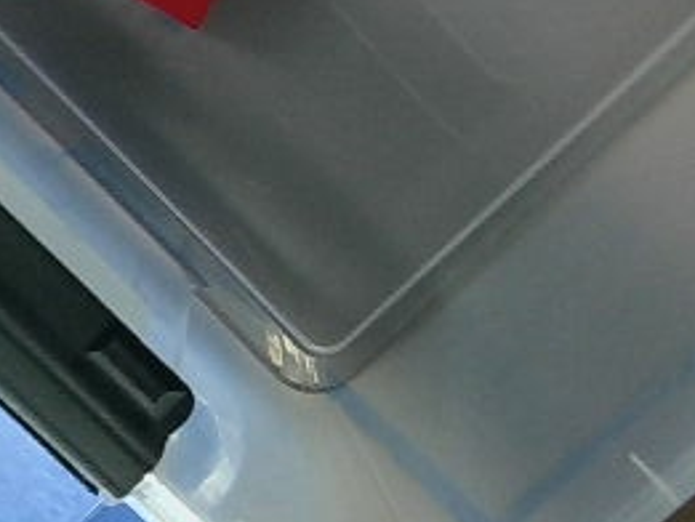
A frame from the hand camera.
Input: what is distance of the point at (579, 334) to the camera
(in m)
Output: 0.498 m
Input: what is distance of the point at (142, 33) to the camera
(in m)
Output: 0.444 m
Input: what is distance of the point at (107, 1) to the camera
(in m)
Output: 0.439 m
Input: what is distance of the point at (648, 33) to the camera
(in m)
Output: 0.474 m
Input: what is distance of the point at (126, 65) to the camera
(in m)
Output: 0.445 m
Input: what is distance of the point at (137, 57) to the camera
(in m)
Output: 0.445 m
